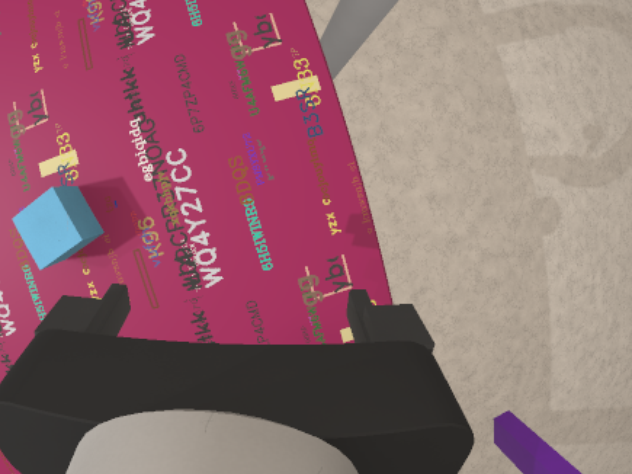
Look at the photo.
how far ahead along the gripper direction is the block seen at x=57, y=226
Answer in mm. 81mm
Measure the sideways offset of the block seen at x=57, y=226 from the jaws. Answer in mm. left: 120mm
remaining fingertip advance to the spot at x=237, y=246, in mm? 118mm
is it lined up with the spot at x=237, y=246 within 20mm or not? no
